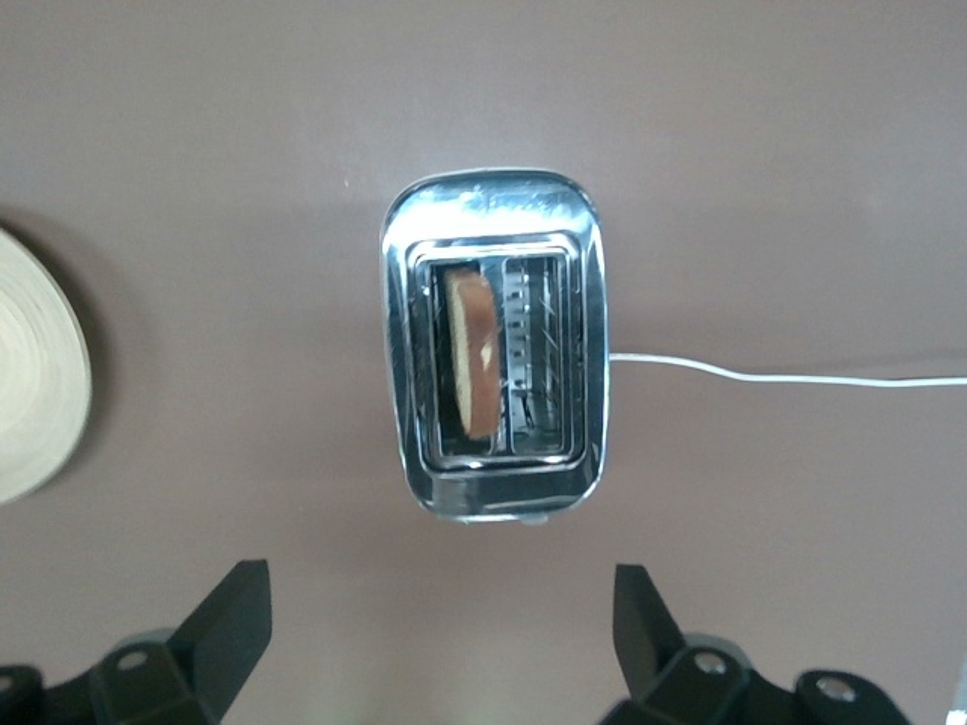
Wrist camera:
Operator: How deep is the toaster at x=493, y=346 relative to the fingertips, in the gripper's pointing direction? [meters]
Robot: About 0.193m.
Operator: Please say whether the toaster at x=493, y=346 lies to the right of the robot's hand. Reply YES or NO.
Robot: YES.
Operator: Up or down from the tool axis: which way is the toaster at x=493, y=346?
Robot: Up.
